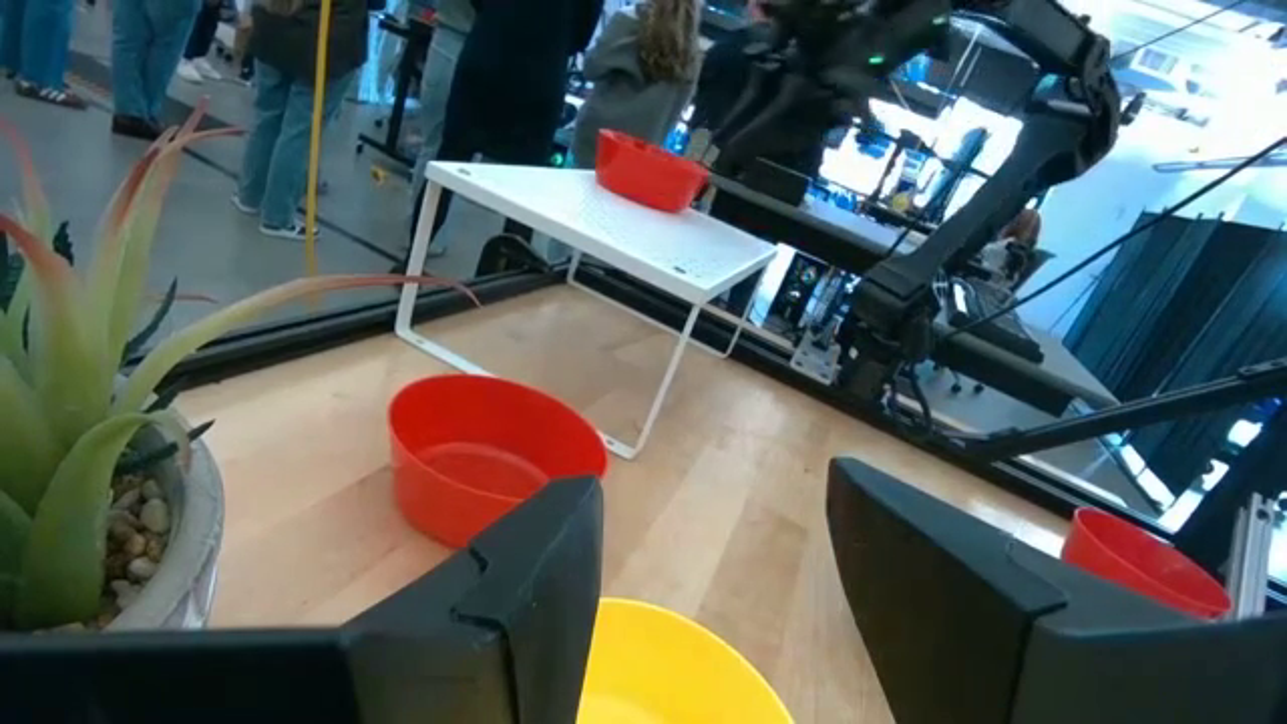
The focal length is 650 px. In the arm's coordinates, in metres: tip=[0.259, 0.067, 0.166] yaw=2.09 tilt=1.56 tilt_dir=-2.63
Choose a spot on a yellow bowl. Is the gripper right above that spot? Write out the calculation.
Yellow bowl: at (668, 674)
Going straight down, the gripper lands: below the image
Offset right in the image ≈ 0.052 m
Offset up in the image ≈ 0.110 m
Image right, in the arm's axes = (cos(yaw), sin(yaw)) = (cos(2.09), sin(2.09)) = (-0.496, 0.868)
Image up, in the arm's axes = (-sin(yaw), cos(yaw)) = (-0.868, -0.496)
Move = offset right × image right + offset up × image up = 0.052 × (-0.496, 0.868) + 0.110 × (-0.868, -0.496) = (-0.121, -0.009) m
Target = tip + move = (0.259, 0.067) + (-0.121, -0.009) = (0.138, 0.058) m
Distance to move = √((-0.121)² + (-0.009)²) = 0.121 m
Lined up (within 0.02 m)? 0.121 ≥ 0.02, so no
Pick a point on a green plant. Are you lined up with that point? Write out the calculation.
Green plant: at (73, 419)
Going straight down, the gripper lands: below the image
Offset right in the image ≈ -0.143 m
Offset up in the image ≈ 0.054 m
Image right, in the arm's axes = (cos(yaw), sin(yaw)) = (cos(2.09), sin(2.09)) = (-0.496, 0.868)
Image up, in the arm's axes = (-sin(yaw), cos(yaw)) = (-0.868, -0.496)
Move = offset right × image right + offset up × image up = -0.143 × (-0.496, 0.868) + 0.054 × (-0.868, -0.496) = (0.024, -0.151) m
Target = tip + move = (0.259, 0.067) + (0.024, -0.151) = (0.283, -0.084) m
Distance to move = √(0.024² + (-0.151)²) = 0.153 m
Lined up (within 0.02 m)? 0.153 ≥ 0.02, so no
